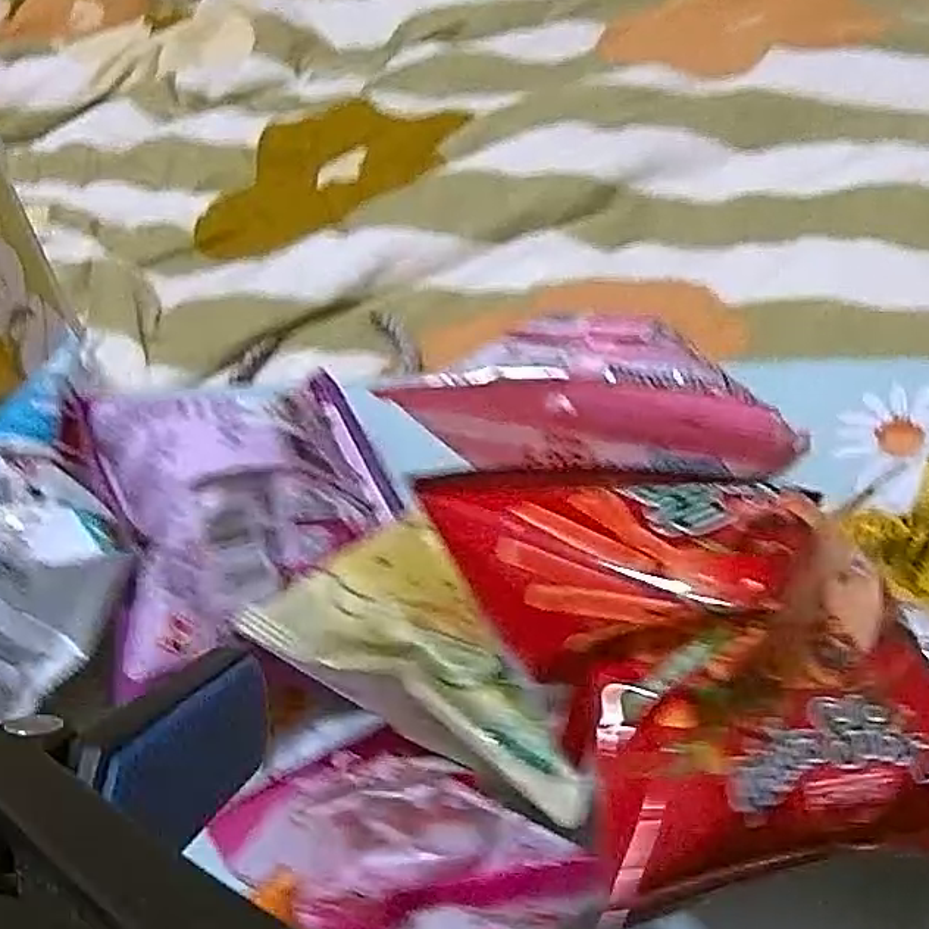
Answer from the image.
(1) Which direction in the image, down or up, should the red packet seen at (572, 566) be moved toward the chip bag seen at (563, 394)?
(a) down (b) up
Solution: b
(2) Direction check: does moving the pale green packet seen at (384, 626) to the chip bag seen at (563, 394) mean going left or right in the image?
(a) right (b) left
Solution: a
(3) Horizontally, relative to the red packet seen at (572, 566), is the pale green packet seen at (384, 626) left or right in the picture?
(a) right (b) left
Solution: b
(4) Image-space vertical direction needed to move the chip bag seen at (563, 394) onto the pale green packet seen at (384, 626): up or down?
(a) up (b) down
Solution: b
